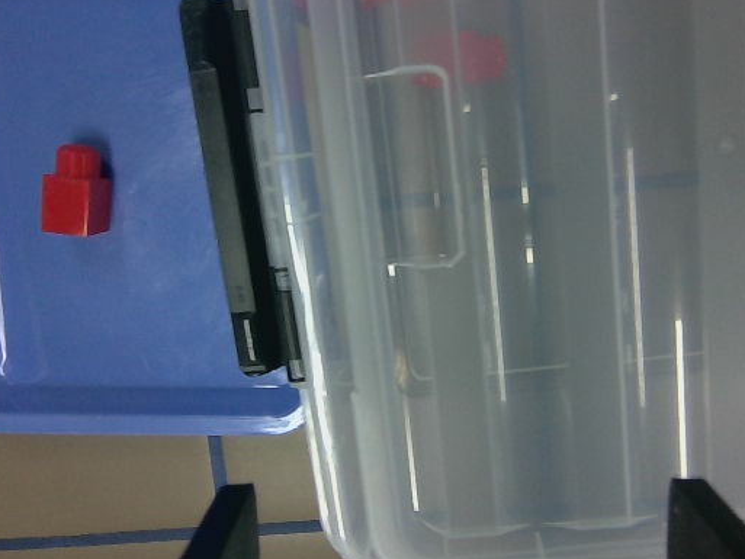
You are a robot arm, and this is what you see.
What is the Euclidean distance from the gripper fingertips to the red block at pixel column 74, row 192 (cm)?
roughly 36.4 cm
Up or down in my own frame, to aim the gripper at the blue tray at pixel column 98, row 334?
down
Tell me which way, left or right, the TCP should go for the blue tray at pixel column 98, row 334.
left
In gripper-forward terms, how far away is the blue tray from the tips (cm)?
roughly 31.1 cm
